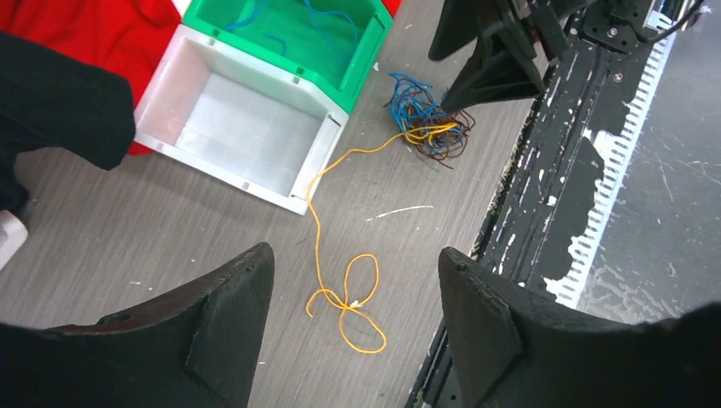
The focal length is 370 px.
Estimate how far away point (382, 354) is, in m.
0.418
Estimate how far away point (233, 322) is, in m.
0.100
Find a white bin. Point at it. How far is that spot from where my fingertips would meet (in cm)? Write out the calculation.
Where the fingertips would meet: pixel (354, 250), depth ≈ 14.9 cm
White bin: pixel (234, 116), depth ≈ 42.3 cm
Forward = object depth - fingertip depth = 42.3 - 14.9 = 27.4 cm
Right of the fingertips ≈ -14.3 cm
Down from the fingertips ≈ -12.1 cm
Straight-line distance = √(forward² + right² + down²) = √(27.4² + (-14.3)² + (-12.1)²) = 33.2 cm
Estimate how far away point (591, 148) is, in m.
0.443
